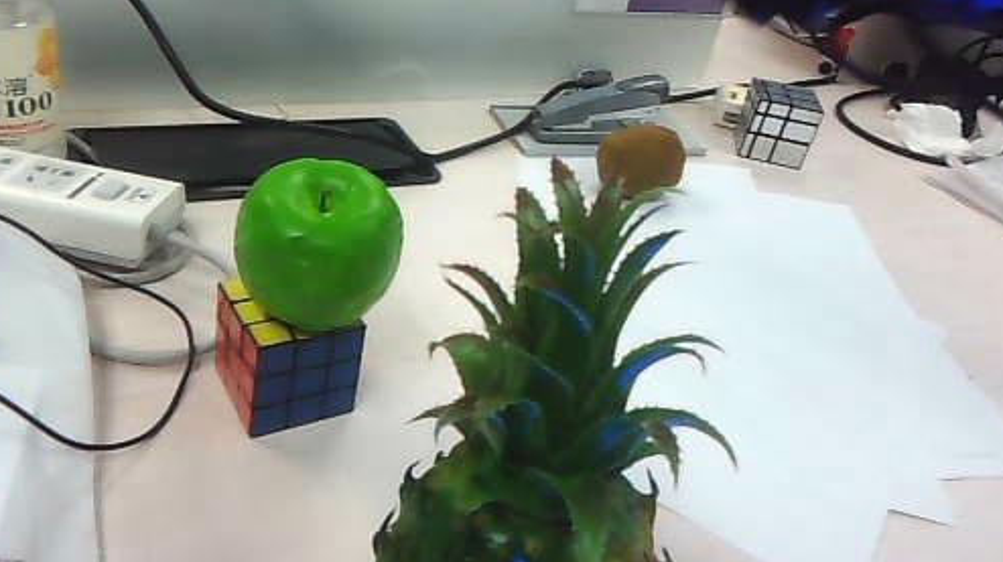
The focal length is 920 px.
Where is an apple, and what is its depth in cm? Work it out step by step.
Location: (317, 230)
Endpoints: (319, 159), (319, 329)
Span in pixels = 329 - 159 = 170 px
True span ≈ 8.0 cm
Depth = focal length · true span / span in pixels = 920 · 8.0 / 170 = 43.3 cm
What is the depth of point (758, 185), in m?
0.80
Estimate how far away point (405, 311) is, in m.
0.57
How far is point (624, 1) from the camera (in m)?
0.87
